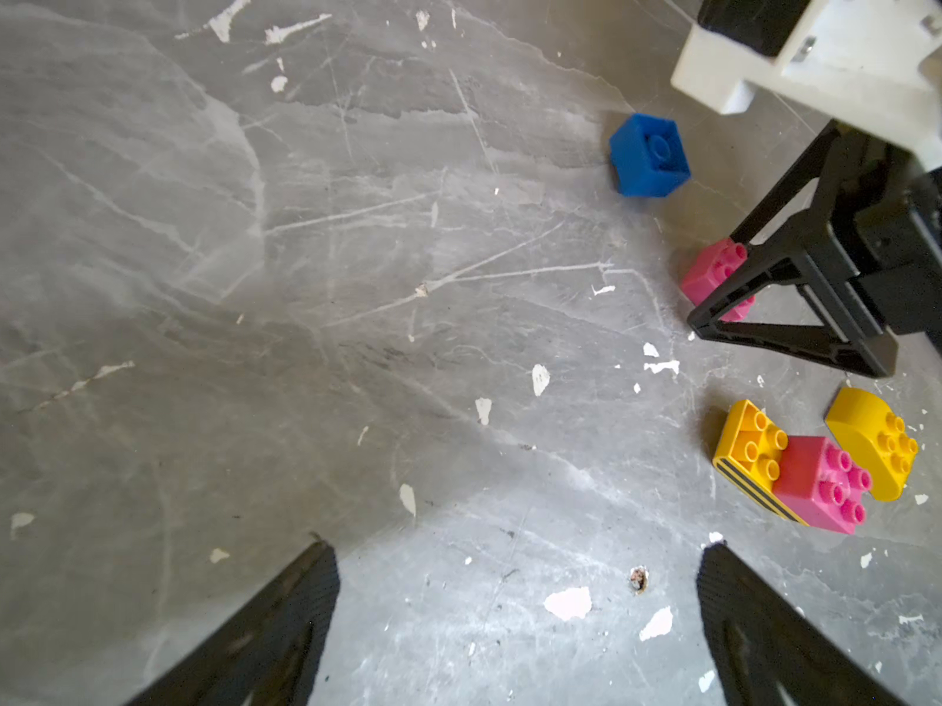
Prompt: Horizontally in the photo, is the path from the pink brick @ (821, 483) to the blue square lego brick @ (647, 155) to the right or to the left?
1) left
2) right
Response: 1

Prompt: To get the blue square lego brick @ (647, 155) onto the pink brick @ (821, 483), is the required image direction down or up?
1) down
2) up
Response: 1

